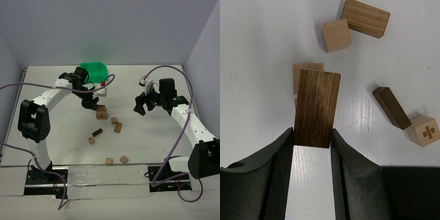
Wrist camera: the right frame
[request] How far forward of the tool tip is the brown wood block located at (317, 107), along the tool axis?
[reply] 0.6 cm in the pointing direction.
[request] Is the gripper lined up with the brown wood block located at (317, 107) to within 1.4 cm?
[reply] nope
